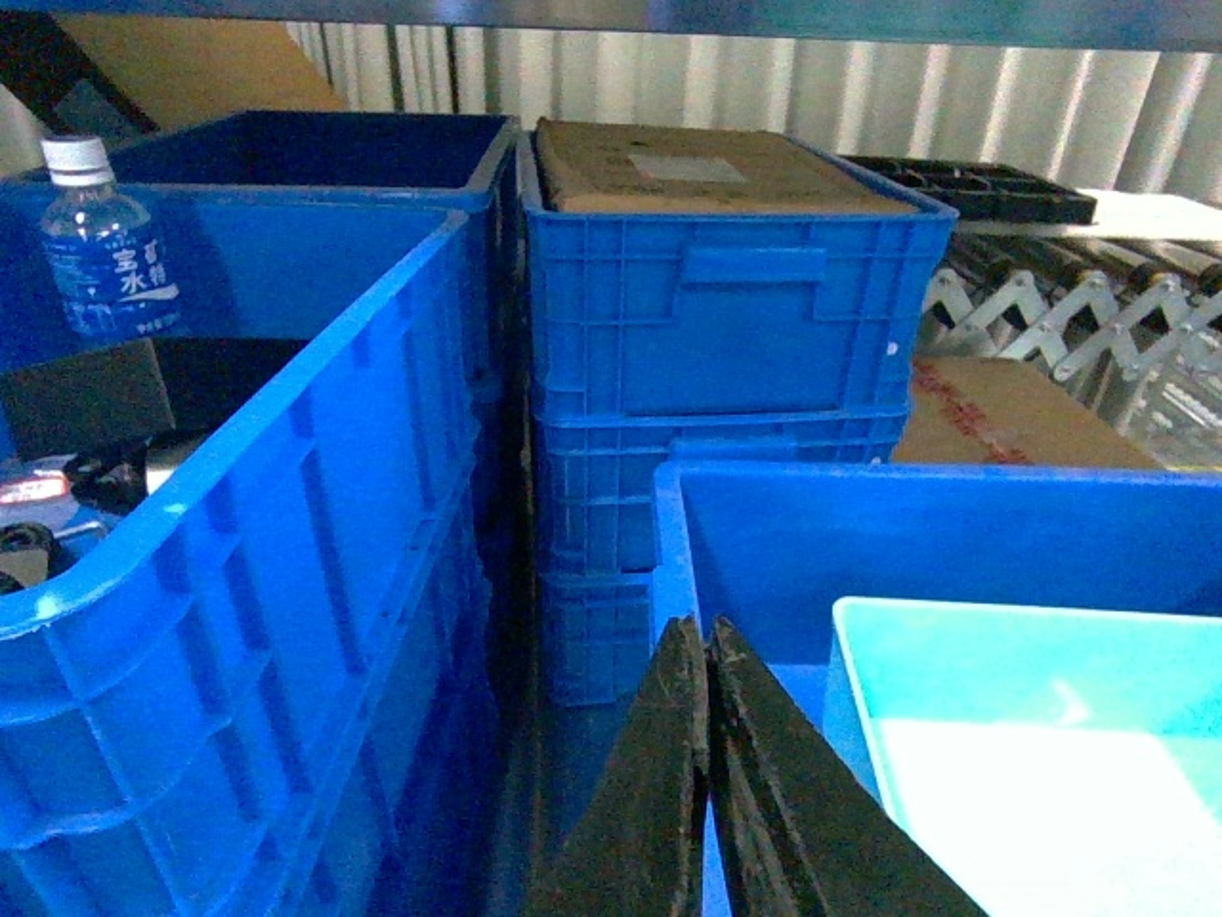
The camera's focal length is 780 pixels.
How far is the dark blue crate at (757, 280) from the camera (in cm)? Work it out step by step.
True size ≈ 30.5 cm
Endpoints: (532, 275), (927, 285)
Apparent size = sqrt((927 - 532)^2 + (285 - 275)^2) = 395 px
Depth = focal length * true size / apparent size = 780 * 30.5 / 395 = 60.2 cm
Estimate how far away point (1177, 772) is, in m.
0.501
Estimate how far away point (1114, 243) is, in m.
1.223
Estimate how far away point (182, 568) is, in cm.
20.7
